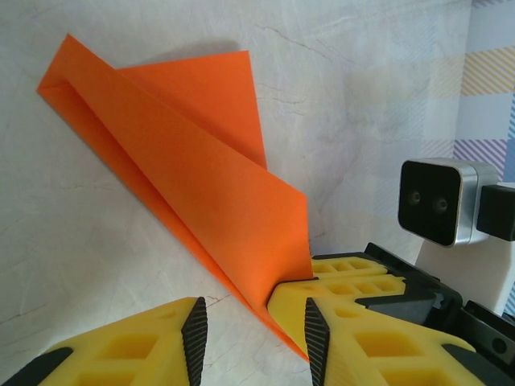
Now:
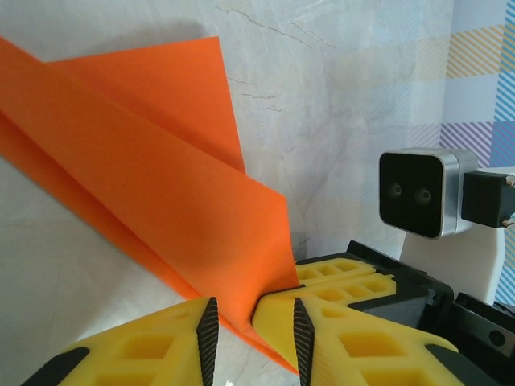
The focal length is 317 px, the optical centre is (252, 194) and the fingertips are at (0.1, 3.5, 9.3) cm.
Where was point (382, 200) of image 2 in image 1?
[401, 206]
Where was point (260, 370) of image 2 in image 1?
[276, 349]
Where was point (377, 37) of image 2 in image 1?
[393, 54]
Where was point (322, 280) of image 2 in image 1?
[335, 275]
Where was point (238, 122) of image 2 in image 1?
[264, 124]
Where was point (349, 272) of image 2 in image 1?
[361, 270]
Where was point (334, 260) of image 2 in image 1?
[348, 258]
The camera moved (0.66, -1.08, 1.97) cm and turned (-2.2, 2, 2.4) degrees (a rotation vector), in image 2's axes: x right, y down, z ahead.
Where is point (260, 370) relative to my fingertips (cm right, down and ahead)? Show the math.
Match in image 1: (276, 349)
Lens distortion: small
Without the rotation = (276, 349) rotated by (2.2, -2, -2.4) degrees = (271, 333)
Shift in y = 333 - 370 = -37 px
Pixels from centre = 333 - 194 = 139 px
Depth = (focal length * move down - pixels from centre * move ahead) / shift = (317 * (-1.08) - 139 * 1.97) / (-37) = (-342.36 - 273.83) / (-37) = -616.19 / (-37) = 16.7 cm
Right of the camera = (x - centre x) * depth / focal length = (260 - 252) * 16.7 / 317 = 0.4 cm
Down from the camera = (y - centre y) * depth / focal length = (370 - 194) * 16.7 / 317 = 9.3 cm
From the fingertips = (right, down, depth) - fingertips = (0.4, 9.3, 16.7) - (0.1, 3.5, 9.3) = (0.3, 5.8, 7.4) cm
Between the fingers? no
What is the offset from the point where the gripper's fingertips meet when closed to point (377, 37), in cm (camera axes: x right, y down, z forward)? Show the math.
Match in image 1: (393, 54)
Lens distortion: small
Without the rotation = (393, 54) rotated by (2.2, -2, -2.4) degrees = (376, 36)
Shift in x = 376 - 377 = -1 px, too small to triangulate
Depth ≈ 25.9 cm
Right of the camera ≈ 10.3 cm
Down from the camera ≈ -13.0 cm
From the fingertips = (right, down, depth) - fingertips = (10.3, -13.0, 25.9) - (0.1, 3.5, 9.3) = (10.2, -16.5, 16.6) cm
Between the fingers? no
